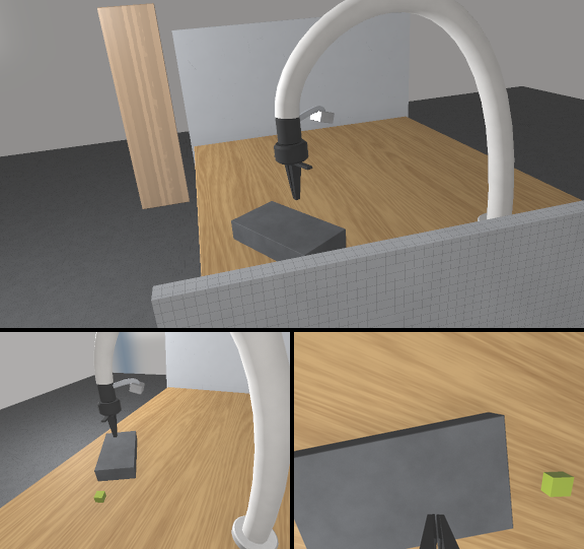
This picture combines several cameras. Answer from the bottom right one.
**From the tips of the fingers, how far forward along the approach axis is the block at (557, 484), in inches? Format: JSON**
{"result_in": 4.2}

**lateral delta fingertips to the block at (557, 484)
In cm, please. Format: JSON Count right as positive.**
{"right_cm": 15.6}

